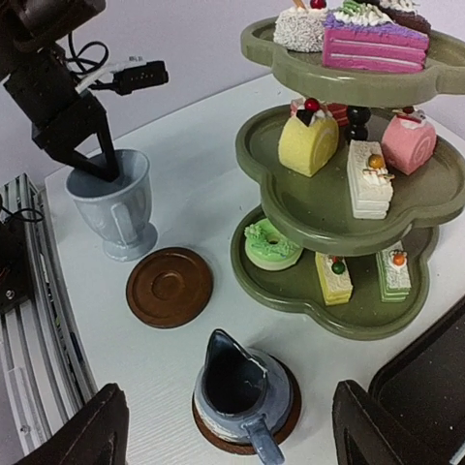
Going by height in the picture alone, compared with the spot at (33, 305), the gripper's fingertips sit lower.
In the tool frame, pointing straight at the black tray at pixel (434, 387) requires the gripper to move down.
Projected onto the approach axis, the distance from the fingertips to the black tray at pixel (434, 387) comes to 0.116m.
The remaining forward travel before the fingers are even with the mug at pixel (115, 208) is 0.211m.
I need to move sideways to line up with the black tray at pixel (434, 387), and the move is 0.214m right.
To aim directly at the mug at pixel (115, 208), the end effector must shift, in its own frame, down.
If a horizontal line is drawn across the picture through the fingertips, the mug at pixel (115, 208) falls above it.
